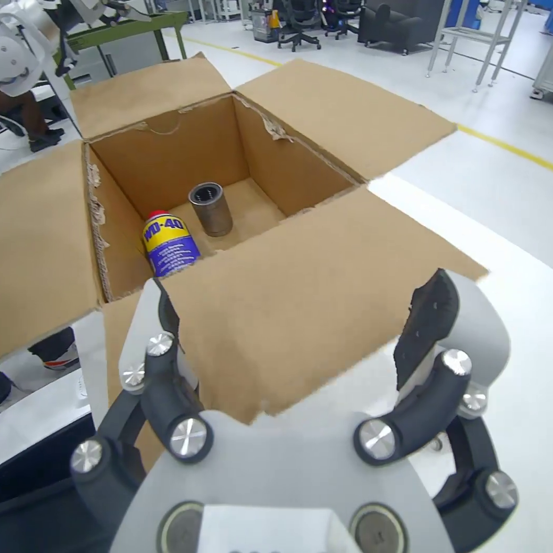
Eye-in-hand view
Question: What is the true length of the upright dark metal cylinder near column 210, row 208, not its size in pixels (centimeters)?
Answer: 8.5 cm

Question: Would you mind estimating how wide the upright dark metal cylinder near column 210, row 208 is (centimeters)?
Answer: 4.9 cm

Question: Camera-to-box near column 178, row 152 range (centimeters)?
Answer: 40.5 cm

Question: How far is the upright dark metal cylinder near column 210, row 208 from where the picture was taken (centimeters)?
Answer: 36.9 cm

